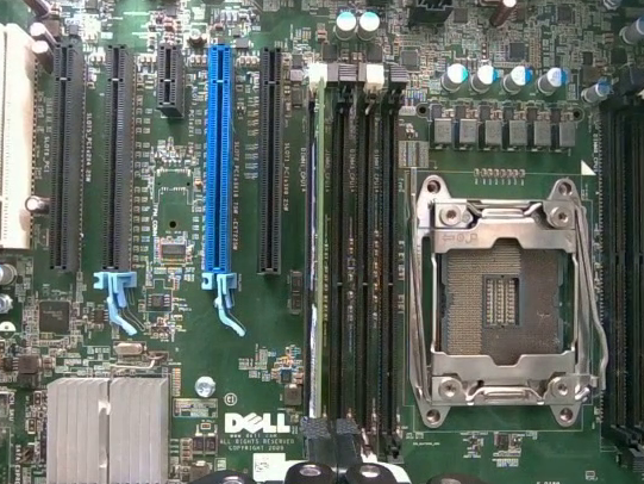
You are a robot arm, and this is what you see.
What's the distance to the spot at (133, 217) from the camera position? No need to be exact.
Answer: 189 millimeters
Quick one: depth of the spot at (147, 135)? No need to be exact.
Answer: 192 millimeters
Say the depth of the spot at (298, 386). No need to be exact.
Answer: 189 millimeters
